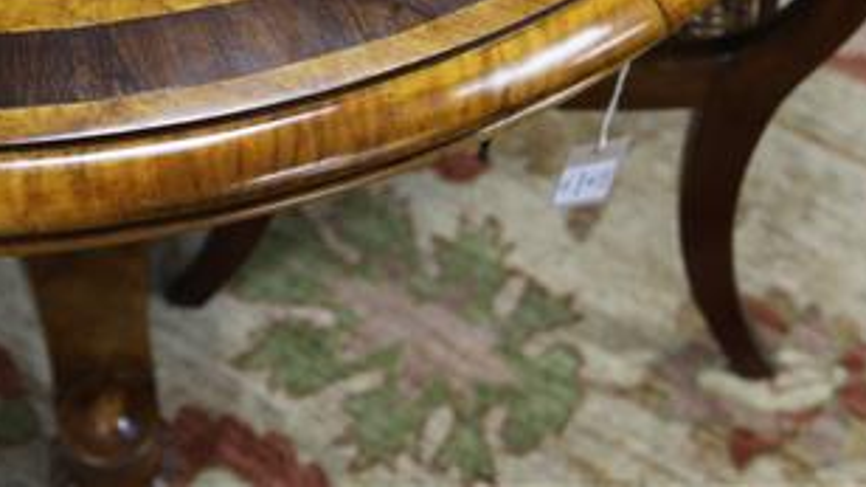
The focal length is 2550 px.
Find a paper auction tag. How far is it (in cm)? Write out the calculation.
Pixel: (594, 161)
Edge pixels: (574, 206), (631, 66)
Size in pixels = √((631 - 574)² + (206 - 66)²) = 151 px
Physical size ≈ 9.5 cm
Depth = focal length · physical size / size in pixels = 2550 · 9.5 / 151 = 160.4 cm
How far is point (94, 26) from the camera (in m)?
1.284
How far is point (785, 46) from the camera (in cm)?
166.4
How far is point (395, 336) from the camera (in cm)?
196.2
